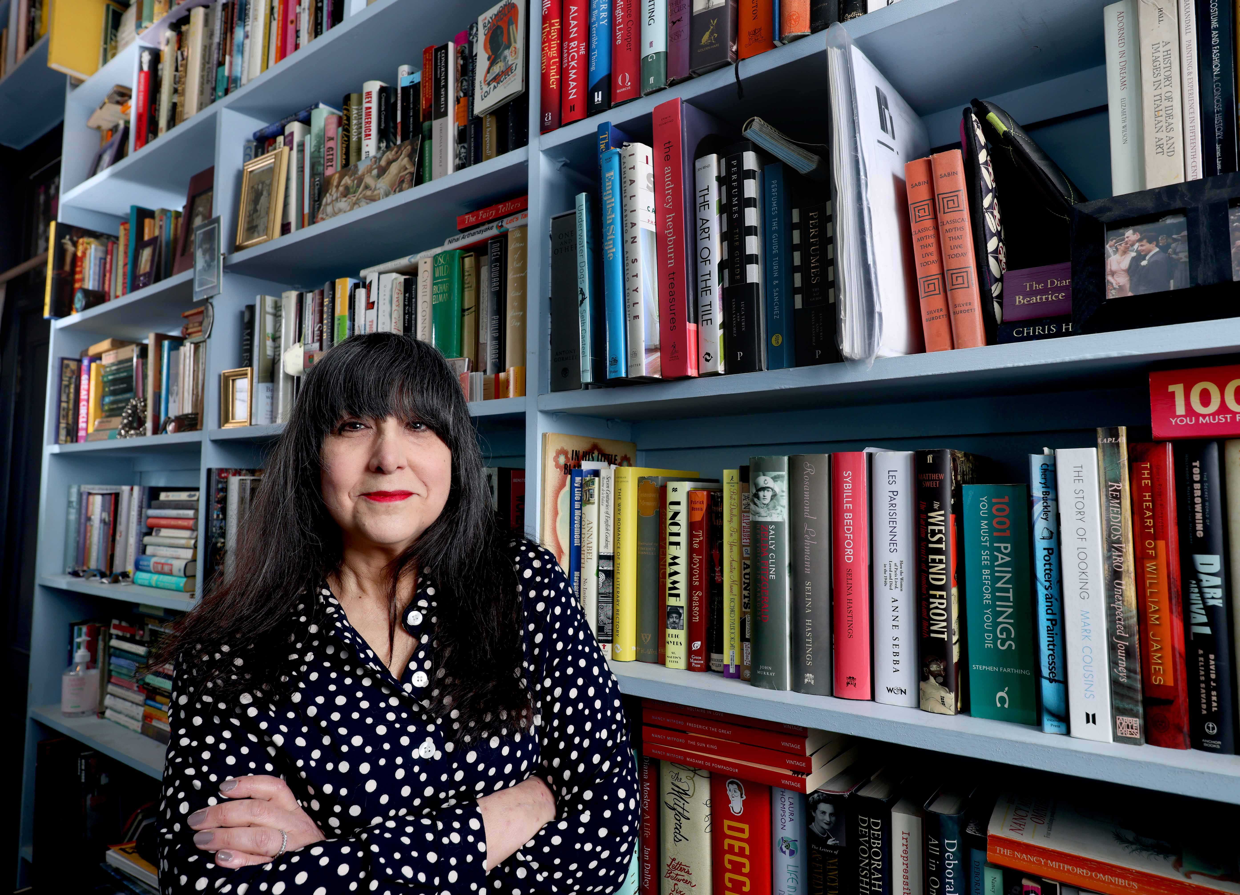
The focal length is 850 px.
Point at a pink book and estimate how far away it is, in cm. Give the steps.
Location: (851, 573)
Endpoints: (848, 451), (853, 697)
Span in the image = √((853 − 848)² + (697 − 451)²) = 246 px
Real span ≈ 23.4 cm
Distance = focal length × real span ÷ span in the image = 850 × 23.4 ÷ 246 = 80.9 cm
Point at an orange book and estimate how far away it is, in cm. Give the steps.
Location: (957, 251)
Endpoints: (948, 151), (970, 347)
Span in the image = √((970 − 948)² + (347 − 151)²) = 197 px
Real span ≈ 18.2 cm
Distance = focal length × real span ÷ span in the image = 850 × 18.2 ÷ 197 = 78.5 cm
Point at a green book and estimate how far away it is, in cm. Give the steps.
Location: (998, 604)
Endpoints: (993, 485), (1006, 720)
Span in the image = √((1006 − 993)² + (720 − 485)²) = 235 px
Real span ≈ 20.9 cm
Distance = focal length × real span ÷ span in the image = 850 × 20.9 ÷ 235 = 75.6 cm
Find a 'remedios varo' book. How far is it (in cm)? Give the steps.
Location: (1120, 585)
Endpoints: (1112, 427), (1132, 744)
Span in the image = √((1132 − 1112)² + (744 − 427)²) = 318 px
Real span ≈ 26.0 cm
Distance = focal length × real span ÷ span in the image = 850 × 26.0 ÷ 318 = 69.5 cm
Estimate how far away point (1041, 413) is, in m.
0.92
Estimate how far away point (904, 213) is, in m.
0.86
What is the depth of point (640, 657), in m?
1.00
